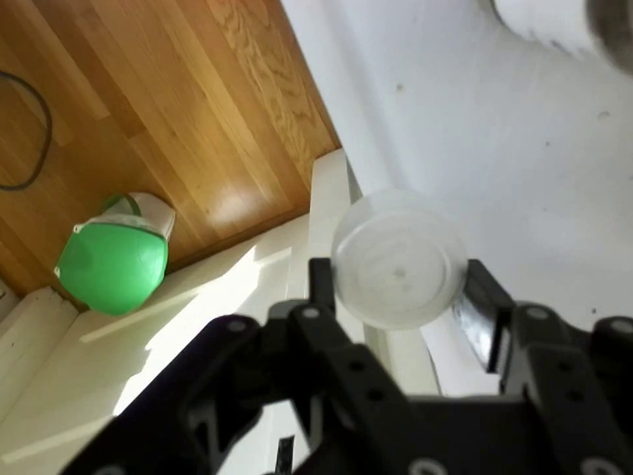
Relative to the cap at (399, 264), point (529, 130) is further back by 4.0 cm.
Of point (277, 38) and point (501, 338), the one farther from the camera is point (277, 38).
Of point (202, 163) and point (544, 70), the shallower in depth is point (544, 70).
